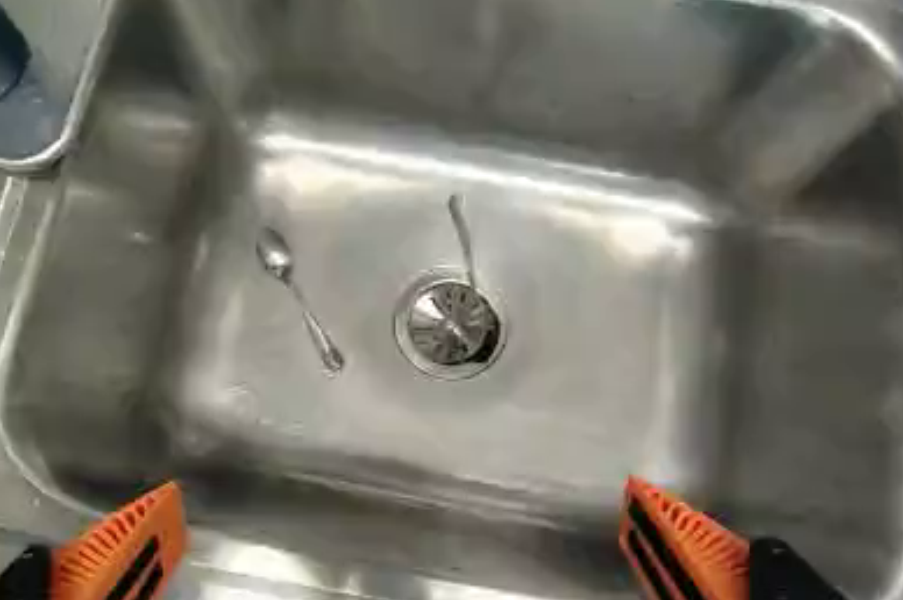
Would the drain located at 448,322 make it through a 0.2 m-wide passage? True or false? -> True.
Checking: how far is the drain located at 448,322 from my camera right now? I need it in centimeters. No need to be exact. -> 55
